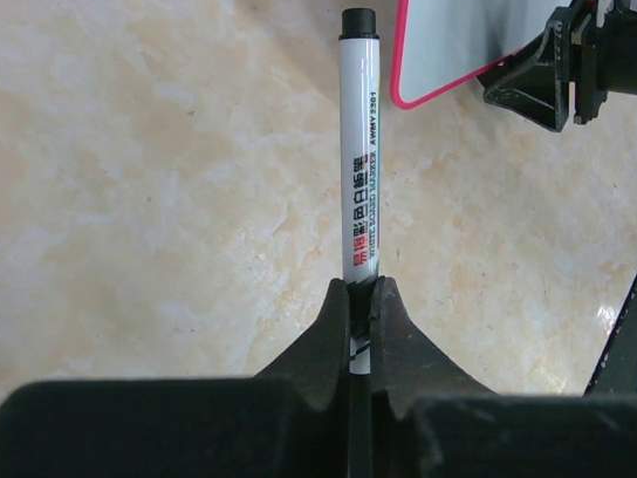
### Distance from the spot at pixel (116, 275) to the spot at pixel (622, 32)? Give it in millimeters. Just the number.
367

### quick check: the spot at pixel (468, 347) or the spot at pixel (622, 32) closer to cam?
spot at pixel (622, 32)

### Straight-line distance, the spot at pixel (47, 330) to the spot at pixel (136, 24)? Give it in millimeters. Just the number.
190

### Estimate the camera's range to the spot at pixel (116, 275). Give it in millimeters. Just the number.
290

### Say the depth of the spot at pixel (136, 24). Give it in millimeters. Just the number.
323

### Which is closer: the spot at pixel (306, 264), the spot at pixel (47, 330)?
spot at pixel (47, 330)

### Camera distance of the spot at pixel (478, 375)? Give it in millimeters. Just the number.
397

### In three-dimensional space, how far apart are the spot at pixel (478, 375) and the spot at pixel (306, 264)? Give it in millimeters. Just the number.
172

